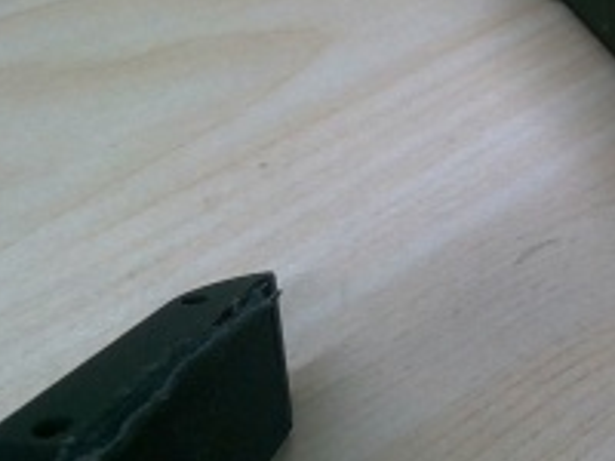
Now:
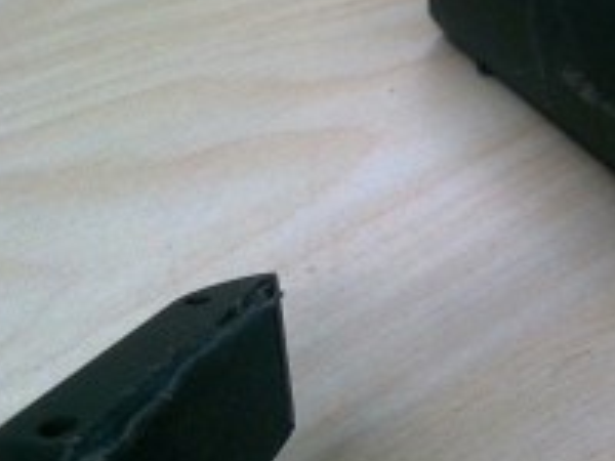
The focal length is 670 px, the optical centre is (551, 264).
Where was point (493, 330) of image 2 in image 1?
[457, 221]
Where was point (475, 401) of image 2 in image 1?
[439, 290]
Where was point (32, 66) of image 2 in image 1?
out of view
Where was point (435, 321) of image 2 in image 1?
[395, 213]
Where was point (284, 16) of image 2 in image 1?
out of view
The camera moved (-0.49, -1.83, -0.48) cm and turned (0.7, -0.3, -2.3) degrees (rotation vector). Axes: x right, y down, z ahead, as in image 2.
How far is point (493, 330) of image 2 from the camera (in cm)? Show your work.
Same point in image 1: (457, 221)
Lens distortion: small
Without the rotation = (457, 221) rotated by (-0.7, 0.3, 2.3) degrees = (462, 226)
Shift in y = 226 - 330 = -104 px
Pixels from centre = 226 - 264 = -38 px
Depth = (focal length * move down - pixels from centre * move ahead) / shift = (670 * (-1.83) - (-38) * (-0.48)) / (-104) = (-1226.1 - 18.24) / (-104) = -1244.34 / (-104) = 12.0 cm
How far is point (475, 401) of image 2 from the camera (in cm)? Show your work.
Same point in image 1: (439, 290)
Lens distortion: small
Without the rotation = (439, 290) rotated by (-0.7, 0.3, 2.3) degrees = (441, 294)
Shift in y = 294 - 401 = -107 px
Pixels from centre = 294 - 264 = 30 px
Depth = (focal length * move down - pixels from centre * move ahead) / shift = (670 * (-1.83) - 30 * (-0.48)) / (-107) = (-1226.1 - (-14.4)) / (-107) = -1211.7 / (-107) = 11.3 cm
